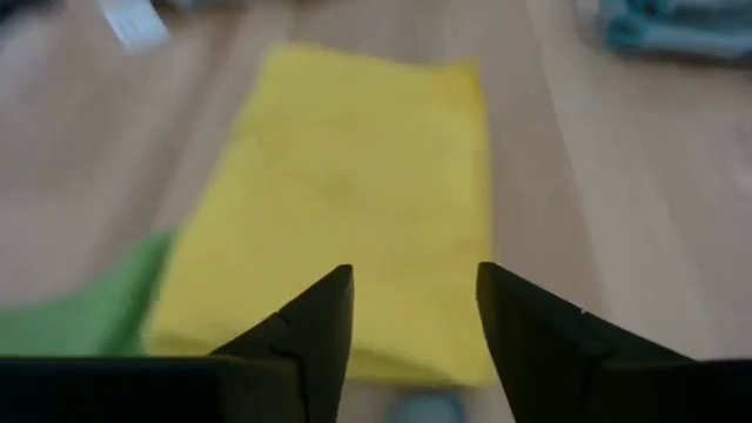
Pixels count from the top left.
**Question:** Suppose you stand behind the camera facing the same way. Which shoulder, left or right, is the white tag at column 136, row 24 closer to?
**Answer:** Left

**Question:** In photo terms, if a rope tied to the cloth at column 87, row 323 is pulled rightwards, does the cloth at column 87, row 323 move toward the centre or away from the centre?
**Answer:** Toward the centre

